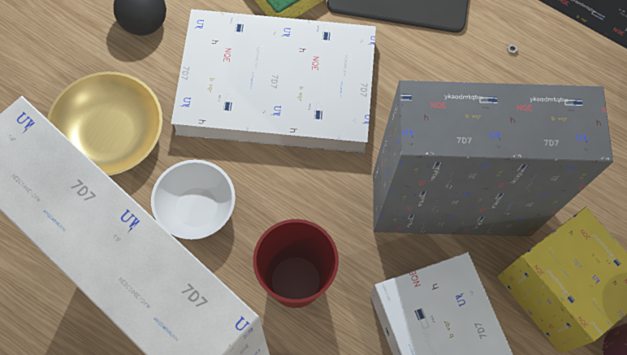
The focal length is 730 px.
Prompt: How far apart are point (11,290) and the bowl located at (109,119) in real space, point to point? Reply in plain English.
Response: From point (11,290) to the bowl located at (109,119) it is 19.9cm.

Prompt: Depth to the bowl located at (109,119), please. Reply in plain English.
Response: Relative to the camera, the bowl located at (109,119) sits at a depth of 77.4cm.

Prompt: Which is more close to camera, the box located at (486,156) or the book located at (275,81)? Reply in plain English.
Response: Of the two, the box located at (486,156) and the book located at (275,81), the one nearest the camera is the box.

Prompt: Estimate the true distance between the book located at (275,81) and the box located at (486,156). Reply in plain English.
Response: The actual distance between the book located at (275,81) and the box located at (486,156) is close to 29.0cm.

Prompt: How far is point (568,213) away from point (379,166)? Reply in plain English.
Response: The distance separating point (568,213) and point (379,166) is roughly 21.5cm.

